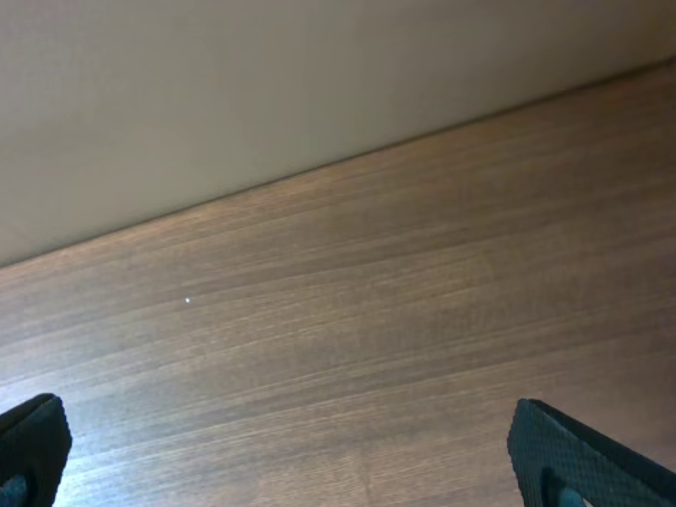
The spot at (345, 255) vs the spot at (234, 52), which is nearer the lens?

the spot at (234, 52)

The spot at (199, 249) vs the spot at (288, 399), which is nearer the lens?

the spot at (288, 399)

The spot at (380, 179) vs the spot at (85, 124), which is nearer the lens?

the spot at (85, 124)

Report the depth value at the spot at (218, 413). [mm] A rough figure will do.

419 mm

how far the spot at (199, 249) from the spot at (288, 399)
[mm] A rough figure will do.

186 mm

